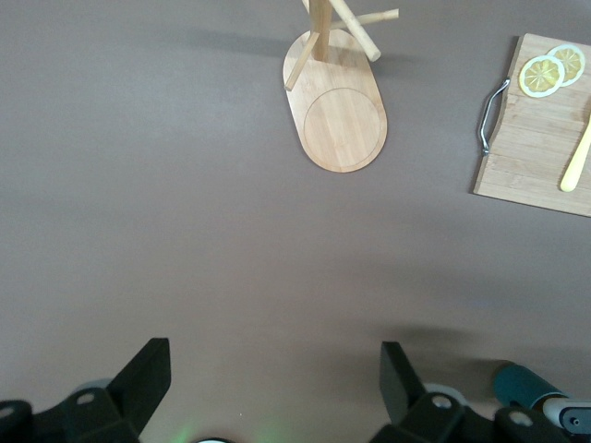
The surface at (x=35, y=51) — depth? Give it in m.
Roughly 0.563 m

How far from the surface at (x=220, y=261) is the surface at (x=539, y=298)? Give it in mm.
Roughly 554 mm

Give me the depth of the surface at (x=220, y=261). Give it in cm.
Roughly 62.0 cm

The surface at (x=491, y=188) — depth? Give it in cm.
Roughly 56.2 cm

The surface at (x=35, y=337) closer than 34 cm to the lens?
No

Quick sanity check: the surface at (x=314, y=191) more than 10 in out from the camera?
Yes

